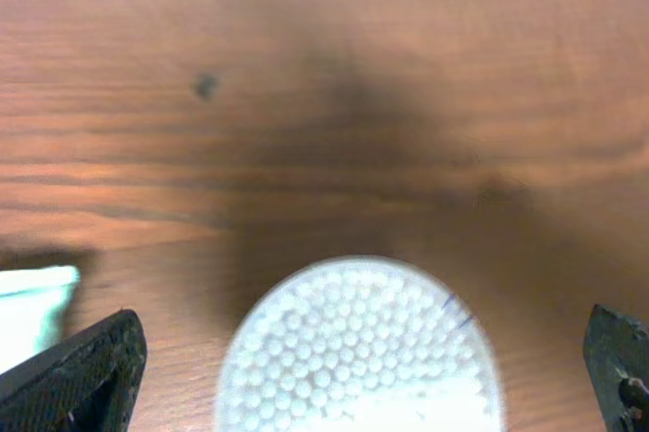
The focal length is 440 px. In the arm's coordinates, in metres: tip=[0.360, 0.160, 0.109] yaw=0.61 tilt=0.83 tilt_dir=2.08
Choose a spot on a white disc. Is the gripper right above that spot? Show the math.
White disc: at (360, 346)
Going straight down, the gripper lands at: (343, 354)
Offset right in the picture ≈ 0.005 m
Offset up in the picture ≈ 0.002 m
Picture right, in the arm's axes = (cos(yaw), sin(yaw)) = (cos(0.61), sin(0.61)) = (0.820, 0.573)
Picture up, in the arm's axes = (-sin(yaw), cos(yaw)) = (-0.573, 0.820)
Move = offset right × picture right + offset up × picture up = 0.005 × (0.820, 0.573) + 0.002 × (-0.573, 0.820) = (0.003, 0.005) m
New position = tip + move = (0.360, 0.160) + (0.003, 0.005) = (0.363, 0.165) m
Length of the move = √(0.003² + 0.005²) = 0.006 m
Lined up (within 0.02 m)? 0.006 < 0.02, so yes
